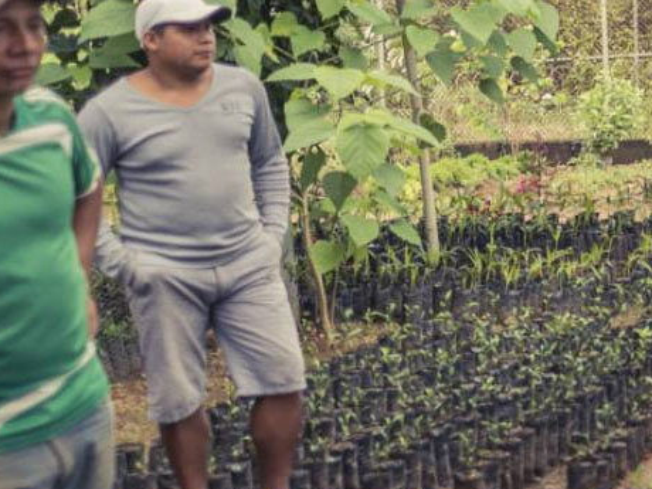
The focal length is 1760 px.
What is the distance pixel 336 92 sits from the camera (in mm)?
6201

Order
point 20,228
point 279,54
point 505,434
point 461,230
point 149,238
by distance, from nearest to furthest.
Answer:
1. point 20,228
2. point 149,238
3. point 505,434
4. point 279,54
5. point 461,230

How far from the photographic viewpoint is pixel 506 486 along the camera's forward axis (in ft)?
18.5

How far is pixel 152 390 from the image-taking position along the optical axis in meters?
4.93

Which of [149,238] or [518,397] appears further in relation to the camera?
[518,397]

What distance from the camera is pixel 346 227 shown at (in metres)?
7.33

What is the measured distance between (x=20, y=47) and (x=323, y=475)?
2.96 metres

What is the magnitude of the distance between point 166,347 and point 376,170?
1.69m

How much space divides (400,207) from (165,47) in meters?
2.42

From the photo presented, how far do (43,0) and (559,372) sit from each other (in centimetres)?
413

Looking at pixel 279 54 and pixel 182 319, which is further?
pixel 279 54

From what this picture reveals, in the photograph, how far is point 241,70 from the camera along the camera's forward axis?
4.97 metres

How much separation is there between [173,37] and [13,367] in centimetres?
193

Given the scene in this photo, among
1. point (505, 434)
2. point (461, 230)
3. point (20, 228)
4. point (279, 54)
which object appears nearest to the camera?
point (20, 228)

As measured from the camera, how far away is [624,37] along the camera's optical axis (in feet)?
63.6

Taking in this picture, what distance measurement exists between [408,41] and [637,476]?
2.81m

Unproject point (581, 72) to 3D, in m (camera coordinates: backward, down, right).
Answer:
(-17.39, -1.70, 2.54)

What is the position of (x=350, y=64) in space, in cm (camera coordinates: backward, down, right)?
(-703, -72, 10)

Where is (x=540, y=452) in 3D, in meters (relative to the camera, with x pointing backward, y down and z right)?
(-5.95, 0.71, 0.73)

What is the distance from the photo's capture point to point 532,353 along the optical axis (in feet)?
22.5

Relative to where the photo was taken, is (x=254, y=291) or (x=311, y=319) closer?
(x=254, y=291)

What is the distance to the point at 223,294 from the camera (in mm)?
4893

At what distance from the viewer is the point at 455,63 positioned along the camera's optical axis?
7.08 m
